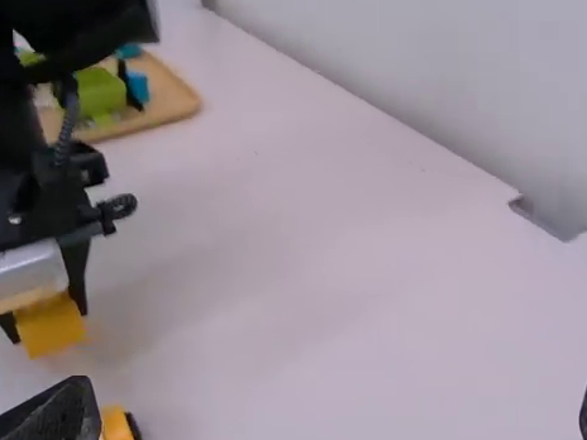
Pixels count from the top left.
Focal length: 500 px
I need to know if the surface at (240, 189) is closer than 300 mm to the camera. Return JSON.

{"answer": false}

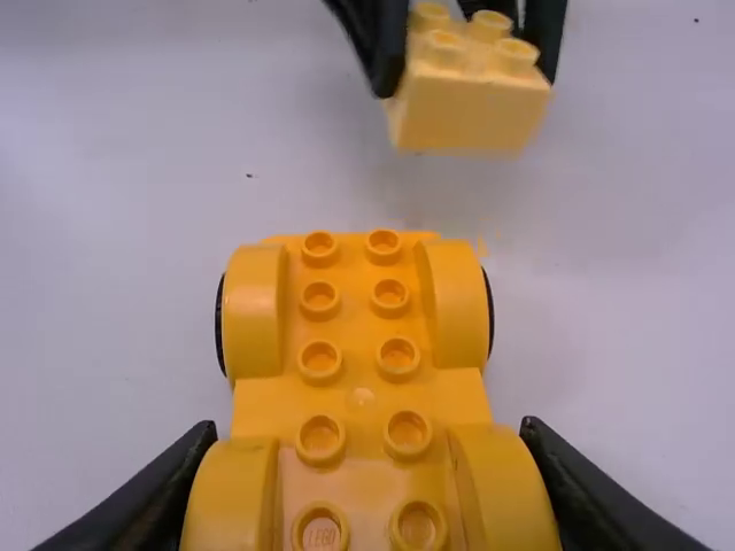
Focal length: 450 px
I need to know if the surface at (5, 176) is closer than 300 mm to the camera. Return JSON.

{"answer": true}

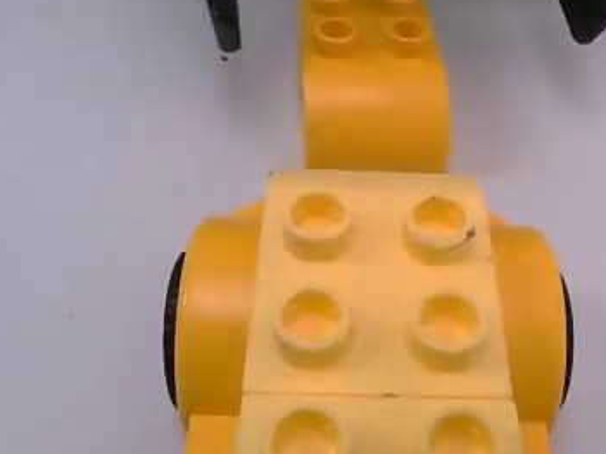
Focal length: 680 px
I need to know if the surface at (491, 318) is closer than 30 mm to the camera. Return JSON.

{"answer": false}

